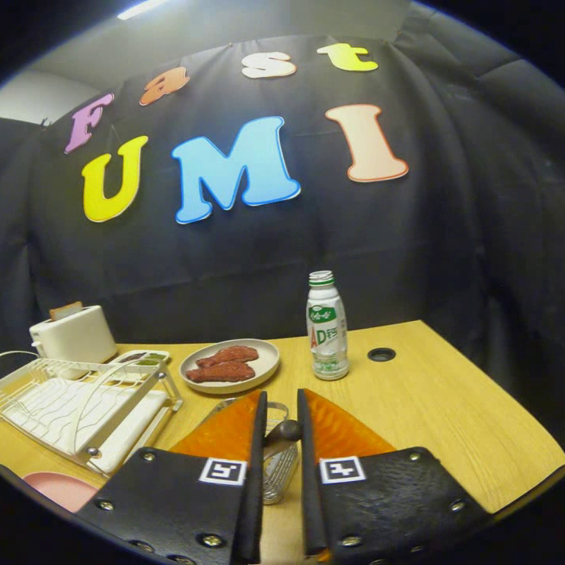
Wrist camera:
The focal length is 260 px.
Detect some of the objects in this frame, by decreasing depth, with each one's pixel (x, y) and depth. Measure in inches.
yellow letter U: [99, 208]; 25.4 in
blue letter M: [256, 149]; 22.7 in
brown fried meat: [241, 353]; 20.3 in
white plate: [265, 366]; 18.4 in
brown fried meat: [225, 371]; 17.4 in
white plastic bottle: [326, 323]; 14.7 in

